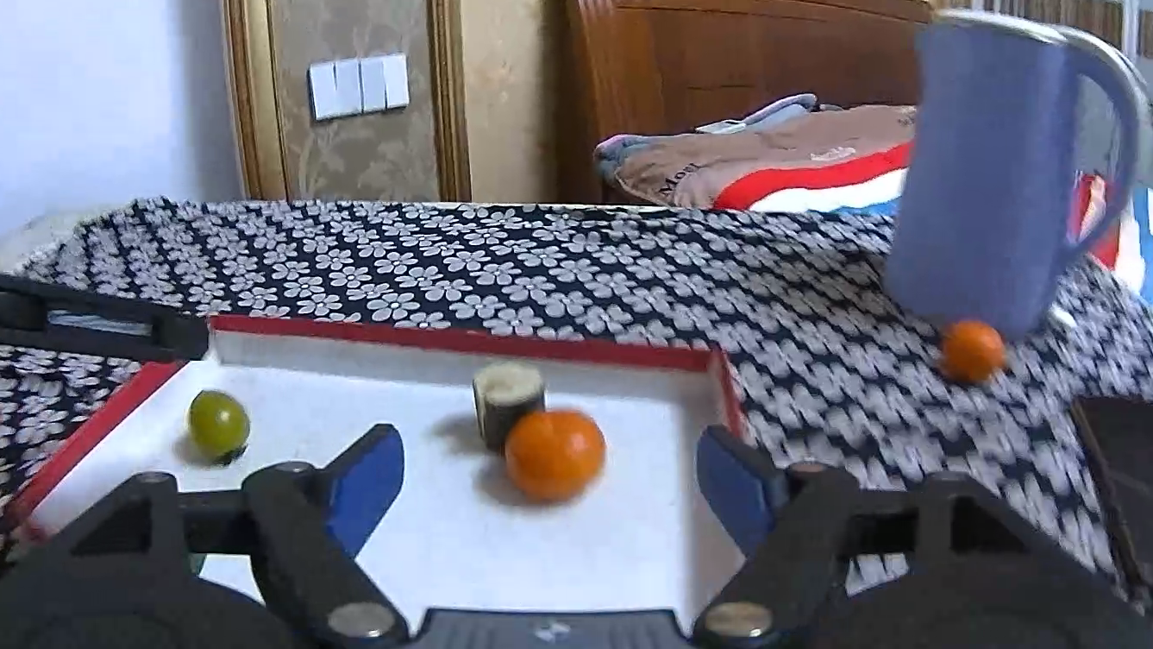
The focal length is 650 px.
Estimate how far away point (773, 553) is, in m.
0.069
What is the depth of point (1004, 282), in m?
0.384
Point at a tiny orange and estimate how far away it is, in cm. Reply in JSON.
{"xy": [557, 450], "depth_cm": 27.0}
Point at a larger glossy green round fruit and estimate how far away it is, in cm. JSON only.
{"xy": [216, 419], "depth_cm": 28.5}
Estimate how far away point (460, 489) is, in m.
0.288
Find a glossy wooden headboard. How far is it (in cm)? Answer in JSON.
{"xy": [667, 41], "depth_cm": 130.6}
